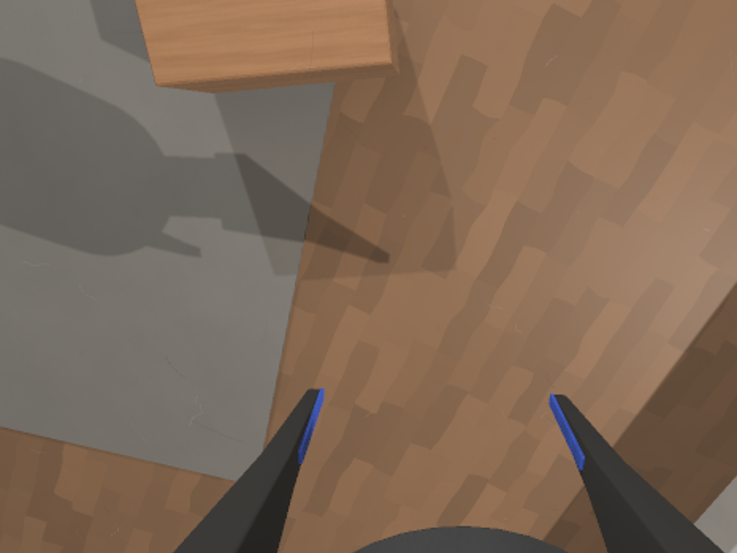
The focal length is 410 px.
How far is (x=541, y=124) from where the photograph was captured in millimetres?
175

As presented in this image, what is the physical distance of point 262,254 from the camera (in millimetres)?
219

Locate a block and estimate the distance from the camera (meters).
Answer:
(270, 27), 0.140 meters

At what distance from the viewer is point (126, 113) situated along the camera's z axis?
7.95 inches

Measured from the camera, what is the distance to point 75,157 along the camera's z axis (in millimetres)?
214

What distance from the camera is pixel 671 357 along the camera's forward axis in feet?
0.681

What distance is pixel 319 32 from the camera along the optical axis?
0.138 m

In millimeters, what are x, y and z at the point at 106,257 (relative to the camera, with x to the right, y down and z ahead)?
(-134, -12, 232)

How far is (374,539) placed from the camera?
11.21 inches

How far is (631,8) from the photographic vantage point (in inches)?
6.01

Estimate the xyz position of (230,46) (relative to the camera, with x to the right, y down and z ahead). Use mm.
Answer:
(-47, -82, 144)
